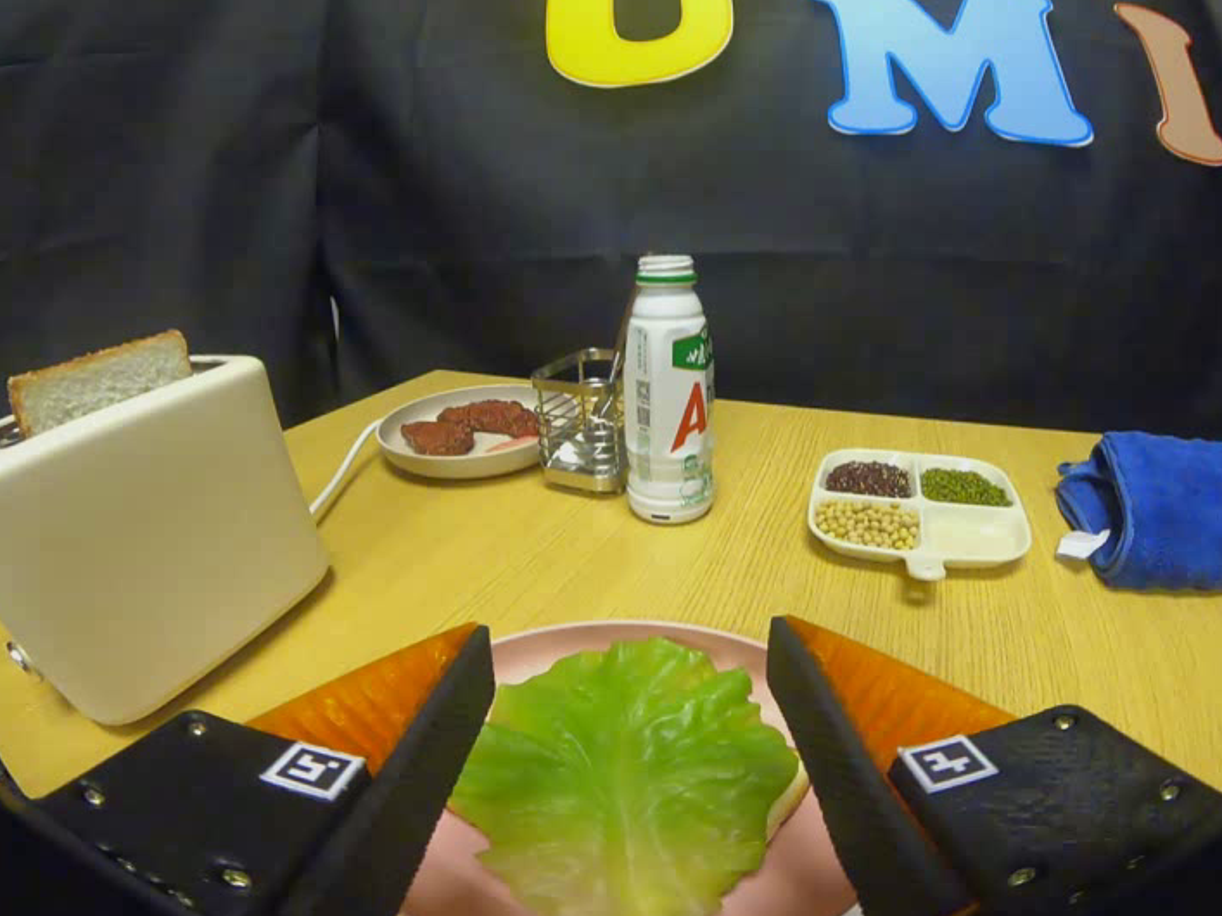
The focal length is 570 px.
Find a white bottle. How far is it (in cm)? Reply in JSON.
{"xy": [669, 344], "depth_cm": 35.0}
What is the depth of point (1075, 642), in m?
0.23
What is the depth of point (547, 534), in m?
0.38
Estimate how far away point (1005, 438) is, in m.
0.49
